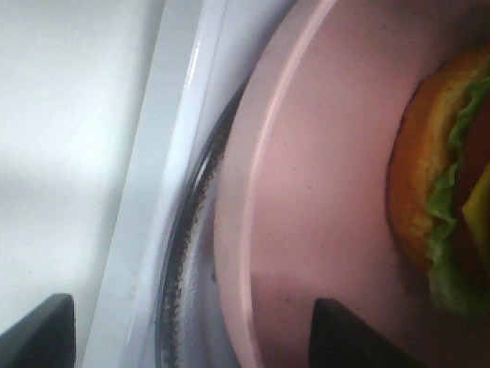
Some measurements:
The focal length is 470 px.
(1) Is 6 cm more than the distance from the fingertips to the pink plate at pixel (x=320, y=188)?
Solution: no
(2) Is 5 cm more than the distance from the fingertips to the burger at pixel (x=452, y=188)?
Solution: no
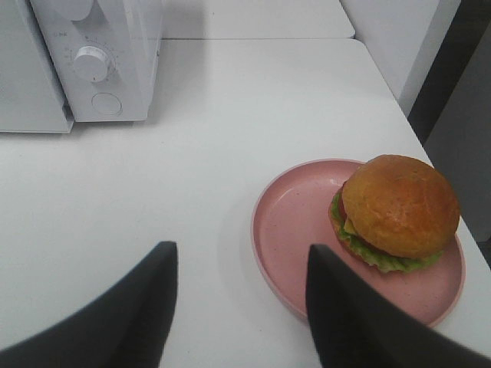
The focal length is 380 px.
(3) Is 50 cm more than the distance from the fingertips to the burger at pixel (x=395, y=211)?
Solution: yes
(4) Is 51 cm more than the distance from the fingertips to the shallow round pink plate at pixel (x=288, y=229)?
Solution: yes
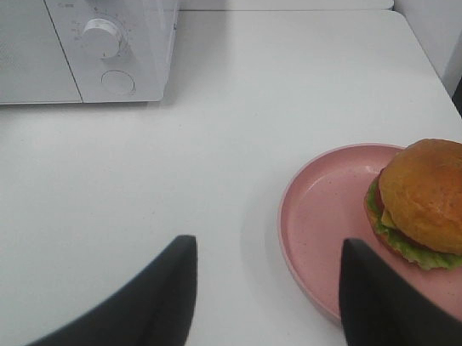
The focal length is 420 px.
(5) Is 17 cm more than the distance from the fingertips to the round pink plate at pixel (x=327, y=214)?
Solution: no
(6) Is 50 cm more than the distance from the fingertips to the burger at pixel (x=439, y=201)?
Solution: yes
